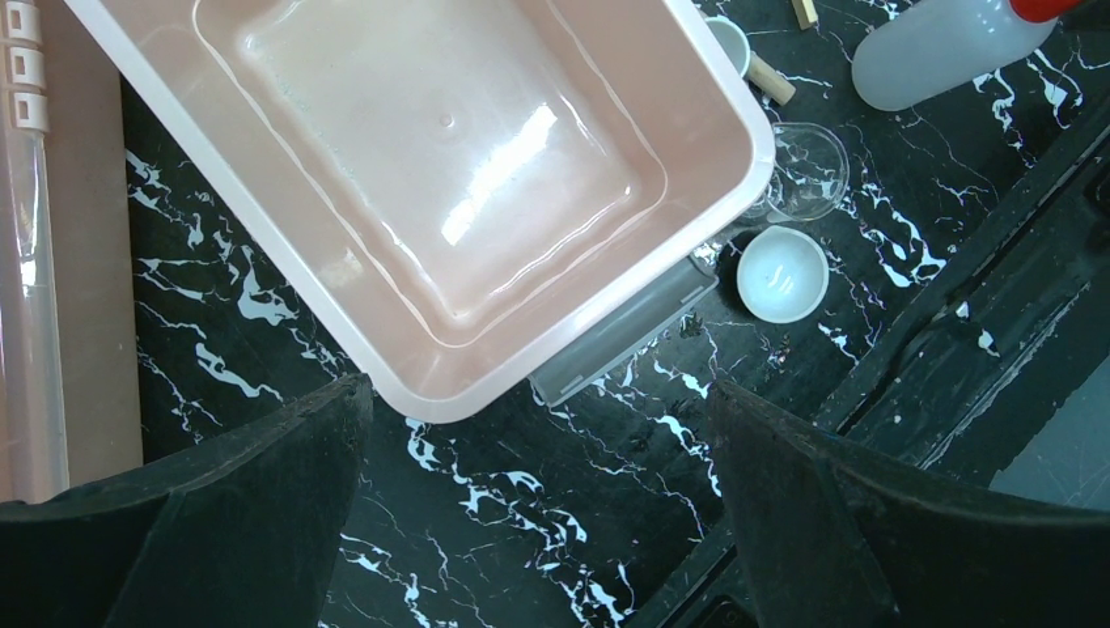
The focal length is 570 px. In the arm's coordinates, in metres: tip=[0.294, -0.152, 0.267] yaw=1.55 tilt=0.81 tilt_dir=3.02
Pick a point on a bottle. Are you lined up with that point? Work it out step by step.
Bottle: pixel (949, 39)
Spot straight below the gripper: (512, 336)
Error right in the image ≈ 0.250 m
Error up in the image ≈ 0.163 m
Image right, in the arm's axes = (cos(yaw), sin(yaw)) = (cos(1.55), sin(1.55)) = (0.021, 1.000)
Image up, in the arm's axes = (-sin(yaw), cos(yaw)) = (-1.000, 0.021)
Move = error right · image right + error up · image up = 0.250 · (0.021, 1.000) + 0.163 · (-1.000, 0.021) = (-0.158, 0.253) m
New position = tip + move = (0.294, -0.152) + (-0.158, 0.253) = (0.136, 0.101) m
Length of the move = √((-0.158)² + 0.253²) = 0.298 m
Lined up (within 0.02 m)? 0.298 ≥ 0.02, so no
